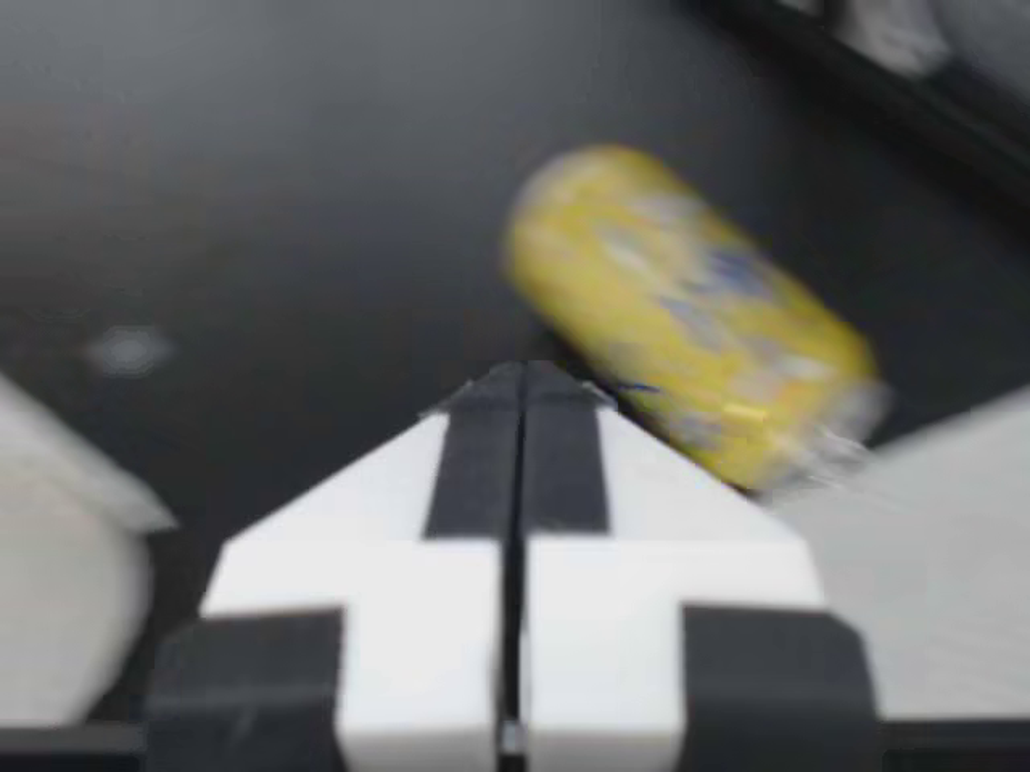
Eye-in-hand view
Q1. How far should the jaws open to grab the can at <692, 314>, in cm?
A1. 6.7

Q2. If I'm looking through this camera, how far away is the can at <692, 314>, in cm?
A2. 31.4

